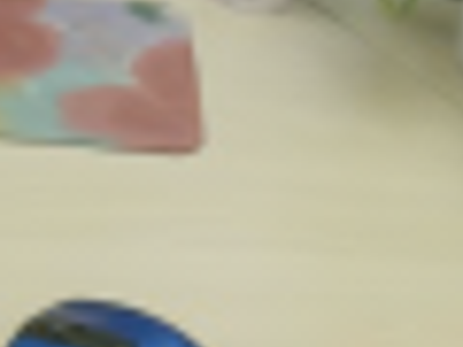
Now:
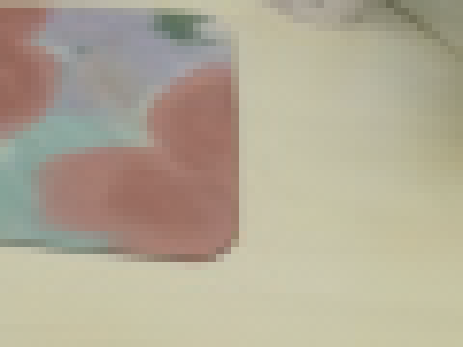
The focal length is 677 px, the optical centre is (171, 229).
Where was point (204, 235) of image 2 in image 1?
[182, 137]
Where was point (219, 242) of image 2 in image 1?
[194, 142]
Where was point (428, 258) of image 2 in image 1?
[339, 160]
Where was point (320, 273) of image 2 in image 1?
[263, 165]
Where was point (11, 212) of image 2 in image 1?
[42, 123]
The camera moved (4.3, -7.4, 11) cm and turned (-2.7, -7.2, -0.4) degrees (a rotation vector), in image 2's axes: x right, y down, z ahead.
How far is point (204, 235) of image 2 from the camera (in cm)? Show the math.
Same point in image 1: (182, 137)
Lens distortion: small
Without the rotation = (182, 137) rotated by (2.7, 7.2, 0.4) degrees = (269, 104)
Disparity in y = 104 - 235 = -131 px
Pixels from centre = 104 - 229 = -125 px
Depth = (focal length · move down - pixels from centre · move ahead) / disparity = (677 · (-7.4) - (-125) · 11) / (-131) = (-5009.8 - (-1375)) / (-131) = -3634.8 / (-131) = 27.7 cm
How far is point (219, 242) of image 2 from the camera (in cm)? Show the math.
Same point in image 1: (194, 142)
Lens distortion: small
Without the rotation = (194, 142) rotated by (2.7, 7.2, 0.4) degrees = (281, 108)
Disparity in y = 108 - 242 = -134 px
Pixels from centre = 108 - 229 = -121 px
Depth = (focal length · move down - pixels from centre · move ahead) / disparity = (677 · (-7.4) - (-121) · 11) / (-134) = (-5009.8 - (-1331)) / (-134) = -3678.8 / (-134) = 27.5 cm
